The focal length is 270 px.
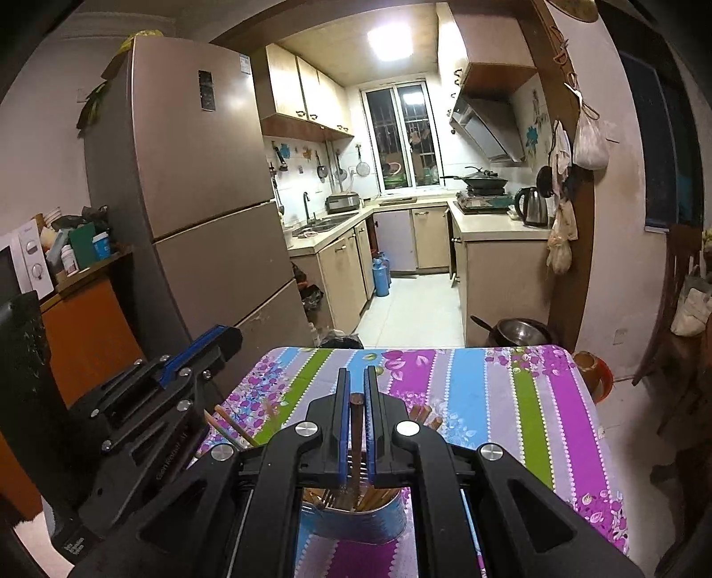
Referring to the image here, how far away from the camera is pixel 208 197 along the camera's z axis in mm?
709

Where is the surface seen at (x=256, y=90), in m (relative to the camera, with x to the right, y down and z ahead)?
(-0.631, -1.371, 1.279)

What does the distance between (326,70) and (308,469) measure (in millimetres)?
2966

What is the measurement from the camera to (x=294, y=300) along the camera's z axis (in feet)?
3.81

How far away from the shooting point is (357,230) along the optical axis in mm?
2219

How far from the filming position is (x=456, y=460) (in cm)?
7.0

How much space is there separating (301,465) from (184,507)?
0.119 feet

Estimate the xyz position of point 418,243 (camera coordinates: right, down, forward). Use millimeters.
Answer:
(660, -613, 2730)

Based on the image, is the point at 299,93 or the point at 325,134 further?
the point at 325,134

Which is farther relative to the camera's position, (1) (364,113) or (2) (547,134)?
(1) (364,113)

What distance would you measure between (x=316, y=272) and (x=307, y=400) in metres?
1.12

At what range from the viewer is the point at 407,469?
0.07m

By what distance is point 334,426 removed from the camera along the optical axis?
0.08 meters

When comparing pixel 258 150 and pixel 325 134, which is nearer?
pixel 258 150

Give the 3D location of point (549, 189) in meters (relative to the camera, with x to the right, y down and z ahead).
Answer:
(0.849, -0.496, 0.895)

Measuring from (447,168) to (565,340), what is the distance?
237.6 centimetres

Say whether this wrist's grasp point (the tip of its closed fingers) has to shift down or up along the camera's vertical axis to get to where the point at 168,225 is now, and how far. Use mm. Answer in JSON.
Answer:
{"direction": "up", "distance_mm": 245}

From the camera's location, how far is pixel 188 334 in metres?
0.68

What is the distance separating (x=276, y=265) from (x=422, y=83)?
290.3 centimetres

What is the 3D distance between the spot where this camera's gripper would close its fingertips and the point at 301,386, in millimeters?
486

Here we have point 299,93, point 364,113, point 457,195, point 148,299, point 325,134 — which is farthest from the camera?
point 364,113

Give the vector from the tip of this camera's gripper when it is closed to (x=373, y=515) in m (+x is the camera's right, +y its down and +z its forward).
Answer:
(0.016, 0.159, 0.067)

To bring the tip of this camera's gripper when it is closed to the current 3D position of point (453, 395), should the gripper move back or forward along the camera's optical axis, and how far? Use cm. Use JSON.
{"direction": "forward", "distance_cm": 33.8}

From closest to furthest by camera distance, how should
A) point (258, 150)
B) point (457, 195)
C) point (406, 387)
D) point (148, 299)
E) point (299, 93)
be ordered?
point (406, 387), point (148, 299), point (258, 150), point (299, 93), point (457, 195)

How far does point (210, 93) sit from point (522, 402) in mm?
1194

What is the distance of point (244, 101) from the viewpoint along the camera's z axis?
0.77m

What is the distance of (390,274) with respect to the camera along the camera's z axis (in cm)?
301.8
